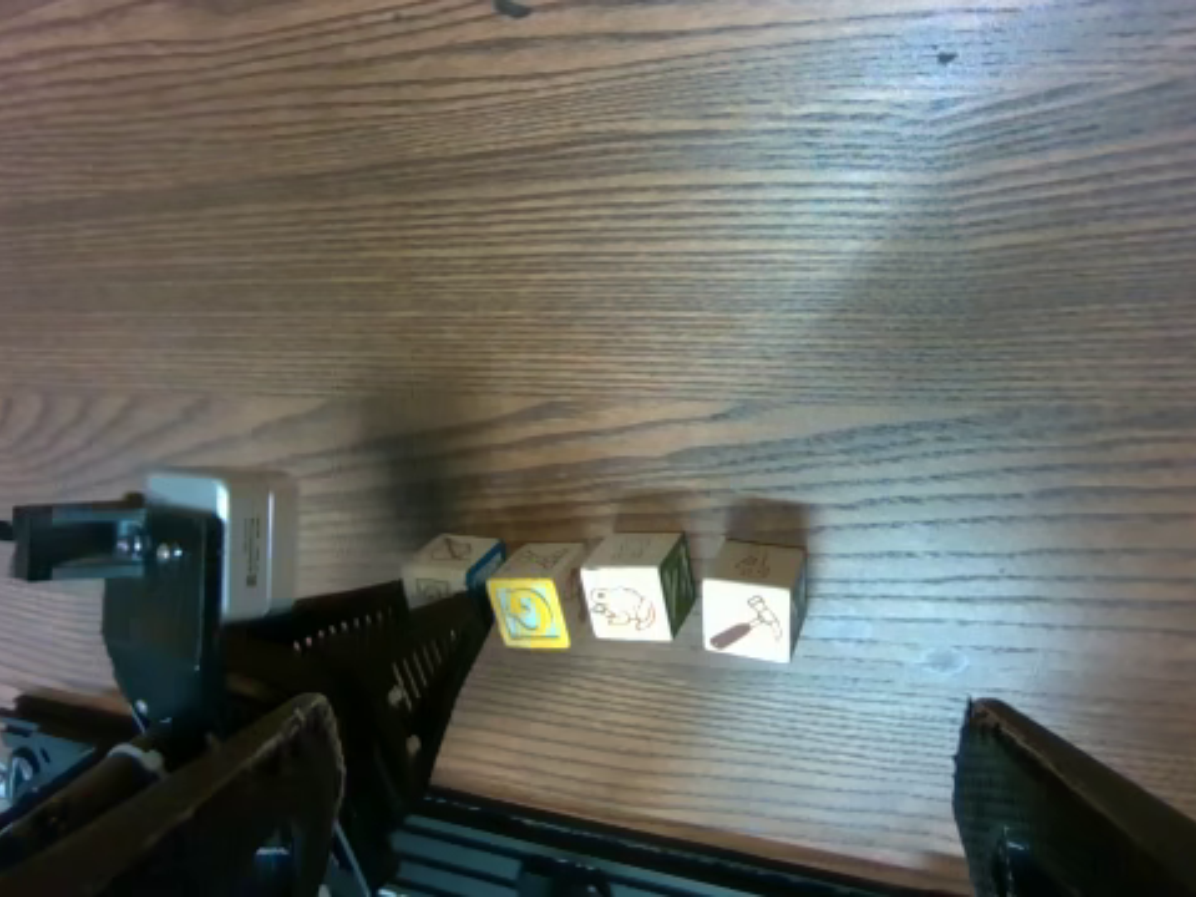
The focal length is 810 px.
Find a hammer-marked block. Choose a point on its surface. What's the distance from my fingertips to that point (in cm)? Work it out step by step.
Where the fingertips would meet: at (641, 742), depth ≈ 9.5 cm
Hammer-marked block: at (753, 586), depth ≈ 26.7 cm
Ahead = object depth − fingertip depth = 26.7 − 9.5 = 17.2 cm
Right of the fingertips ≈ 3.7 cm
Down from the fingertips ≈ 1.2 cm
Total distance = √(ahead² + right² + down²) = √(17.2² + 3.7² + 1.2²) = 17.6 cm
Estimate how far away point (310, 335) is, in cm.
33.4
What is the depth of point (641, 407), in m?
0.292
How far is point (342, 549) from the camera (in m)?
0.373
